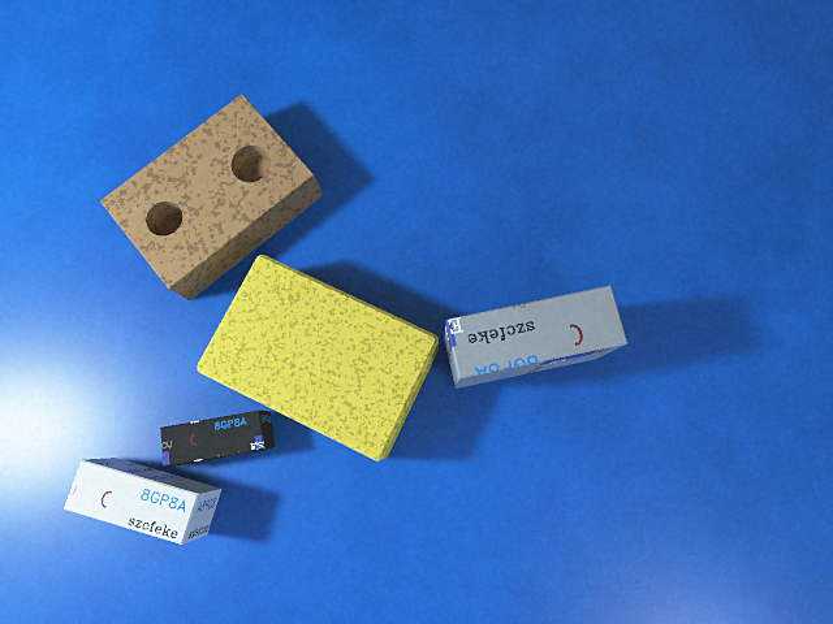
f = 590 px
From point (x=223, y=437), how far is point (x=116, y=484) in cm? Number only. 5.5
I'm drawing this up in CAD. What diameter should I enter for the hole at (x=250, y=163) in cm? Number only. 2.3
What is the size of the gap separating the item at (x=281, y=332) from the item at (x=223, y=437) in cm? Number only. 0.4
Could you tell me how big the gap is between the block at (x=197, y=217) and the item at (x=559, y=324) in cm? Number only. 11.6
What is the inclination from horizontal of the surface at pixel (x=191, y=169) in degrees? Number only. 0
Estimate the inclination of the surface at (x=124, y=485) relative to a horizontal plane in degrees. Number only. 0
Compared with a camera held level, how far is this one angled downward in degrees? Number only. 78
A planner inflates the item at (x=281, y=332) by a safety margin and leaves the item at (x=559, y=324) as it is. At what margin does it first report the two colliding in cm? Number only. 0.5
